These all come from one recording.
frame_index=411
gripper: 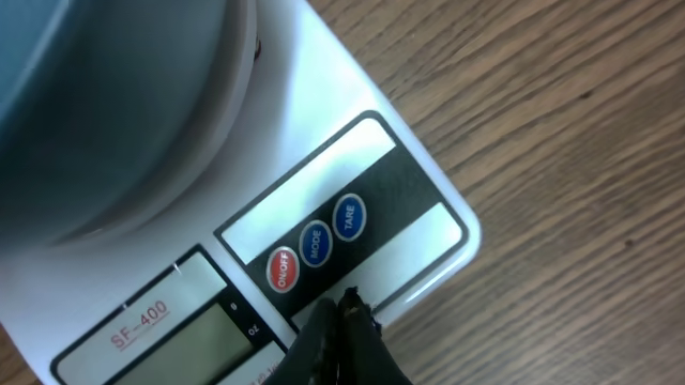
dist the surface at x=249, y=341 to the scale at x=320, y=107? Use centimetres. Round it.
8
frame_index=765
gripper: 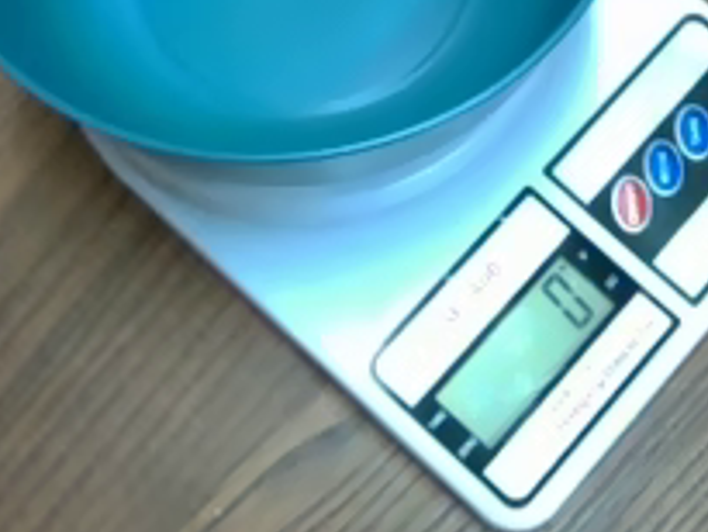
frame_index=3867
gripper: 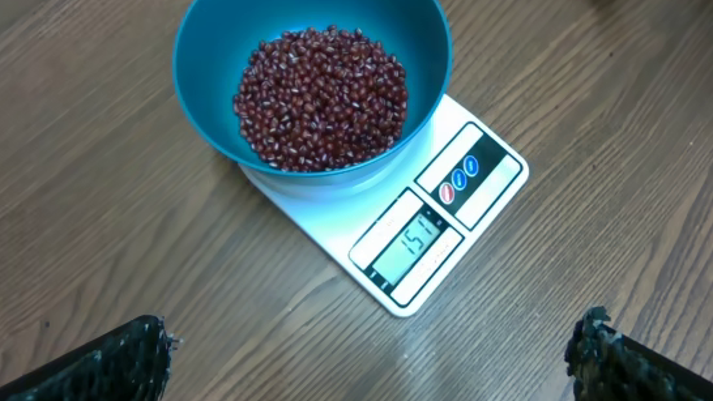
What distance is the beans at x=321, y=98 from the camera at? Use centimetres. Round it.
30
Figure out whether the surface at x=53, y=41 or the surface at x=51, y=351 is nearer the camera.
surface at x=51, y=351
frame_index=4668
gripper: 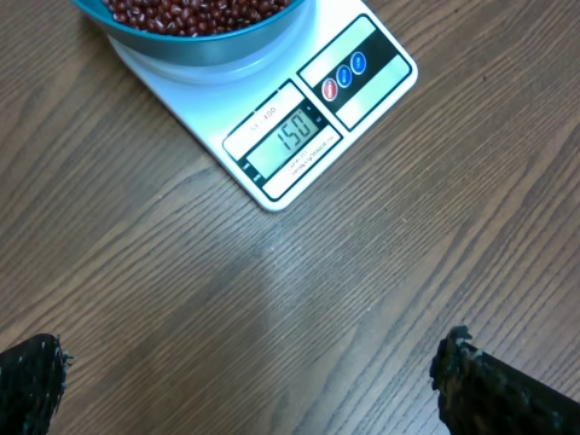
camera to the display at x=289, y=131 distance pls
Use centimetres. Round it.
27
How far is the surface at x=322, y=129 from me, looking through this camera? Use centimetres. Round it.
27
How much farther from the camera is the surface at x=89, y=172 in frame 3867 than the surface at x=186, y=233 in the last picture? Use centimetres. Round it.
8
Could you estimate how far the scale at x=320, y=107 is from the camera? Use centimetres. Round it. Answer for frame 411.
12
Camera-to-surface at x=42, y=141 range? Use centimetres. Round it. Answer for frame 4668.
27
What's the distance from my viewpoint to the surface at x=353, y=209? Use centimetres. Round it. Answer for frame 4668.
29
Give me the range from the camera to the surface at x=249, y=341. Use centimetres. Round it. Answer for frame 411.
12
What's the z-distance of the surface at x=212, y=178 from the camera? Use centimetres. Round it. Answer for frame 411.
12
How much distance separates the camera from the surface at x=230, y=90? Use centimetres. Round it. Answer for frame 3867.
30
